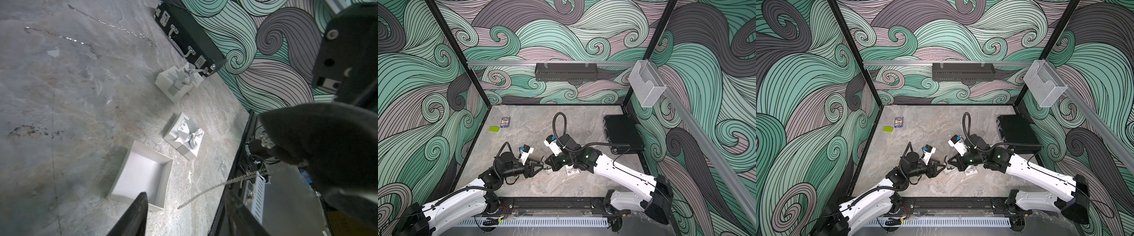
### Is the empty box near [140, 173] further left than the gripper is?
yes

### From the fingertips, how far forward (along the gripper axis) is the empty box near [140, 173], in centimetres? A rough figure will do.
9 centimeters

